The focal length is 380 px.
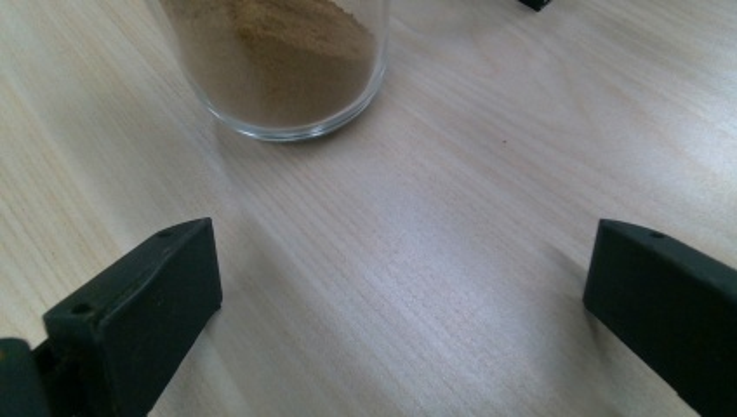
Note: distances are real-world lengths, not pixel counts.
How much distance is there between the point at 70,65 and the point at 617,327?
246 mm

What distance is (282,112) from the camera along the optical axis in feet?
0.458

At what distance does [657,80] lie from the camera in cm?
17.7

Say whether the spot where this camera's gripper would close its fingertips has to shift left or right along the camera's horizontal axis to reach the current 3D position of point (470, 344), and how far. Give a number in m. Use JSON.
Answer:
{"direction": "right", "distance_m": 0.025}

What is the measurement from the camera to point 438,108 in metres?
0.169

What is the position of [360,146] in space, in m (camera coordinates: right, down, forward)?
(-0.003, -0.026, 0.160)

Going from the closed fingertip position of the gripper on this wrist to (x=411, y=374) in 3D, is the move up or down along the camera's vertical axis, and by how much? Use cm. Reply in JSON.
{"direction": "down", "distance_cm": 4.6}

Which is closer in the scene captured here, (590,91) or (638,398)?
(638,398)

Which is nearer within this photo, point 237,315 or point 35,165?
point 237,315

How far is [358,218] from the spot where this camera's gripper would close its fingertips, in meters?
0.035

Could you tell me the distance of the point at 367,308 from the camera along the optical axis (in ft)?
0.425

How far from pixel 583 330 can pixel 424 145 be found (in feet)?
0.294

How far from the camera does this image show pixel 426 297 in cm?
13.1

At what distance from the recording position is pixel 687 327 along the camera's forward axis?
0.070 m

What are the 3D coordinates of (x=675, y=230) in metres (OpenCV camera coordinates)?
(0.117, 0.008, 0.142)

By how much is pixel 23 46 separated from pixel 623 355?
295 mm

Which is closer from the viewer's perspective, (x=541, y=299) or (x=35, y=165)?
(x=541, y=299)

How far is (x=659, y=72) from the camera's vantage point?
7.04 inches

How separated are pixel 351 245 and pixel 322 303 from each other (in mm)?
23

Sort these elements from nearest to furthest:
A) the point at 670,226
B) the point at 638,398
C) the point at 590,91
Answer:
1. the point at 638,398
2. the point at 670,226
3. the point at 590,91

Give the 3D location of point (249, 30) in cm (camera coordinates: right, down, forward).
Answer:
(-3.4, -5.1, 10.8)

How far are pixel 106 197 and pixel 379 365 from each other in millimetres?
125

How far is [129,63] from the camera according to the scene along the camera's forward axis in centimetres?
18.4

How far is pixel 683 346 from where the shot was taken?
7.1 cm

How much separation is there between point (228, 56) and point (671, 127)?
0.599 feet

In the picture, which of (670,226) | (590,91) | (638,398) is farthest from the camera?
(590,91)

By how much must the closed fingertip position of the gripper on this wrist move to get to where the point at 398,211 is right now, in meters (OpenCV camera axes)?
(0.003, -0.005, 0.033)
